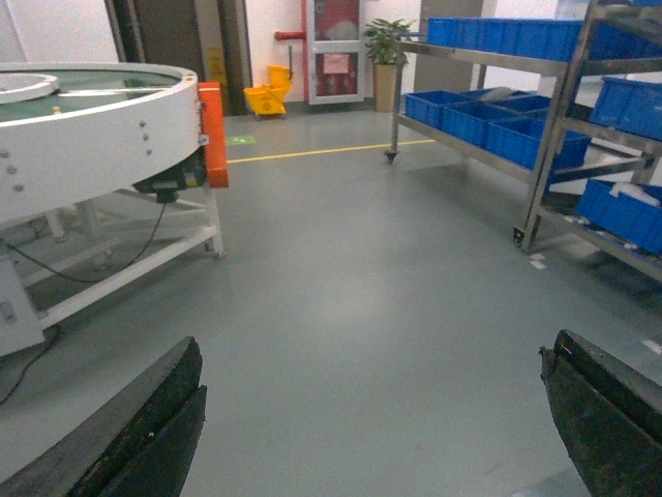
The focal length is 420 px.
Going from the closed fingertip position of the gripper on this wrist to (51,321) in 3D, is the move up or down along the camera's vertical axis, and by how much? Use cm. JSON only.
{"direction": "down", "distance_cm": 19.5}

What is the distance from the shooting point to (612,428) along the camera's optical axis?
0.08 meters

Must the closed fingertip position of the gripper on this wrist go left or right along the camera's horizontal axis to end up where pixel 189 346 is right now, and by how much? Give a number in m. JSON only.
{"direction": "left", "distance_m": 0.041}

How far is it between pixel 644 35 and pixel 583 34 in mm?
319

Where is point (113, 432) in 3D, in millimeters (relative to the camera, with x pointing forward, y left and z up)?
(71, 39, -30)

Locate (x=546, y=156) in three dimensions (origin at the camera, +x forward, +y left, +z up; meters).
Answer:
(1.931, -0.963, 0.466)

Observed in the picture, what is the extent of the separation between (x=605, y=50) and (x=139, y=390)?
7.674 feet

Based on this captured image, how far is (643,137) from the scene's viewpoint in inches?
61.42

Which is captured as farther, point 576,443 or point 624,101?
point 624,101

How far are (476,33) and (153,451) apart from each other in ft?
9.29

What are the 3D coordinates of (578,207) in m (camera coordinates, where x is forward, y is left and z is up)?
(1.941, -1.119, 0.231)

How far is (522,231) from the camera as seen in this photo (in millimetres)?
2168

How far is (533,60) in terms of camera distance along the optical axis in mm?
1924

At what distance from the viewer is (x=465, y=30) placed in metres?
2.54

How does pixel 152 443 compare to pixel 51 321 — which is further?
pixel 51 321

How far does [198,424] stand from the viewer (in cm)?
10.0

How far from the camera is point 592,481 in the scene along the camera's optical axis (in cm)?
9.1

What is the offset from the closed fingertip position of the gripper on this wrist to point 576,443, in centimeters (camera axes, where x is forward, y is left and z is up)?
(0.0, -4.9, -2.3)

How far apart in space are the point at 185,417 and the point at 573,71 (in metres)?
2.07

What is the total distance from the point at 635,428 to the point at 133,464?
90 mm

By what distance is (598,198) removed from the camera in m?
1.85

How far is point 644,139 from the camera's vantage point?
150.8cm

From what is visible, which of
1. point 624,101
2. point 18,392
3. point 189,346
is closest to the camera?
point 189,346

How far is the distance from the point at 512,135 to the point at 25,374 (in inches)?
92.61

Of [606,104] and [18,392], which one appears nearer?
[18,392]

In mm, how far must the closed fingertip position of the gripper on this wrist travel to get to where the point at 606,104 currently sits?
2018

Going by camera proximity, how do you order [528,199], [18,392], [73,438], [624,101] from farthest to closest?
[528,199], [624,101], [18,392], [73,438]
